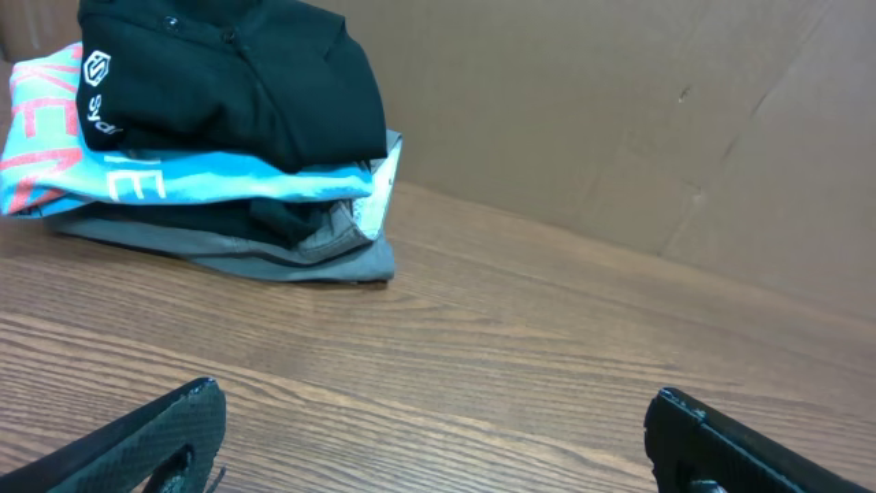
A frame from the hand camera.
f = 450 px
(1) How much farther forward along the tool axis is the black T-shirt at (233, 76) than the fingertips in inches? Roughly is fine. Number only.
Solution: 10
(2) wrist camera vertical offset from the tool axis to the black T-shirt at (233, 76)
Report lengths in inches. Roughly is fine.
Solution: up: 2
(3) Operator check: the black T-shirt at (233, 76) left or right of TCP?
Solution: left
